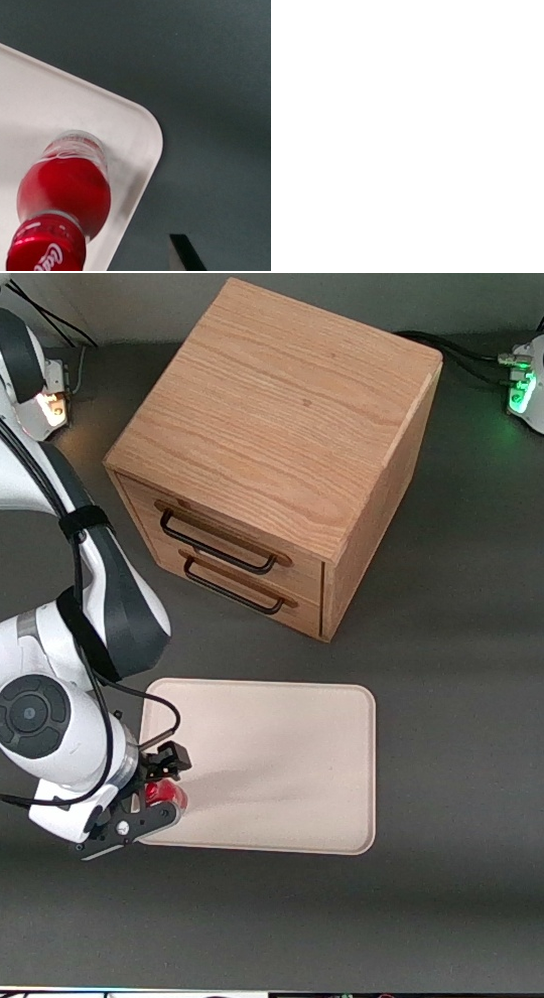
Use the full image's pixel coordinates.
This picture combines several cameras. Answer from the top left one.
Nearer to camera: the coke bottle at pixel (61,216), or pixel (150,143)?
coke bottle at pixel (61,216)

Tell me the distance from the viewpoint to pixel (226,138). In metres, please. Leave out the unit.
0.319

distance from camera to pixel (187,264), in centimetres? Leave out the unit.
11.7

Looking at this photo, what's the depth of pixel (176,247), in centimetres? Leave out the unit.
13.0

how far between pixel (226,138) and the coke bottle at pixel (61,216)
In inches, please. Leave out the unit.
8.3

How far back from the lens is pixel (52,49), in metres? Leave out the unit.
0.291

